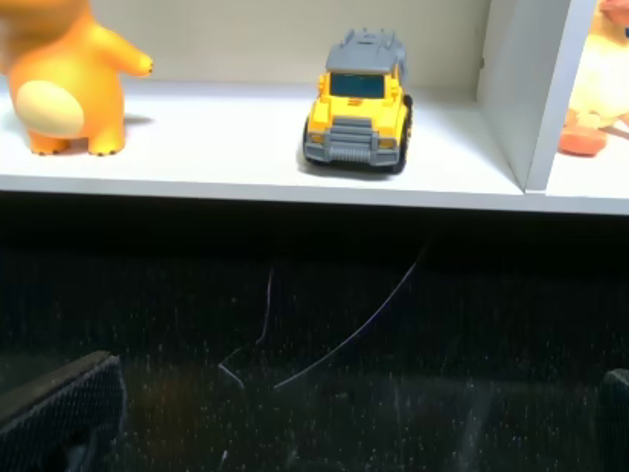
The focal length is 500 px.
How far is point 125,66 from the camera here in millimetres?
328

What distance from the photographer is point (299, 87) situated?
44.3cm

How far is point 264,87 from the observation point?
1.461ft

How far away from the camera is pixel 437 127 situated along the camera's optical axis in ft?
1.22

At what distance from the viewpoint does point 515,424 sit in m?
0.26

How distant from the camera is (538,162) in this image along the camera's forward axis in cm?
28.0

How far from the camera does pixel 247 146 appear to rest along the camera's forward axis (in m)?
0.34

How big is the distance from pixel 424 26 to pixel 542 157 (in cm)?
19.5

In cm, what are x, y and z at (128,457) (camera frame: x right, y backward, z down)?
(-9.4, -25.2, 11.3)

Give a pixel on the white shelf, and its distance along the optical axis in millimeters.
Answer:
(238,172), 312 millimeters

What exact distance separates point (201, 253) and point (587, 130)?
0.977ft

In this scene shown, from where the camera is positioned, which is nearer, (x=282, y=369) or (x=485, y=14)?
(x=282, y=369)

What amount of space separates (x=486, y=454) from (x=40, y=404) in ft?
0.75

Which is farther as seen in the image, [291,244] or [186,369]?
[291,244]

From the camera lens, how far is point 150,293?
1.191 ft

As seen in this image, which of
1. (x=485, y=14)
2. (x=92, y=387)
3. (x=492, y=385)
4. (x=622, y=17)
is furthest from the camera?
(x=485, y=14)

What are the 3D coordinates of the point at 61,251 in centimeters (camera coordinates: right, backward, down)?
(-20.6, -40.9, 1.3)

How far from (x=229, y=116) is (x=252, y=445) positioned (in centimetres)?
24.6
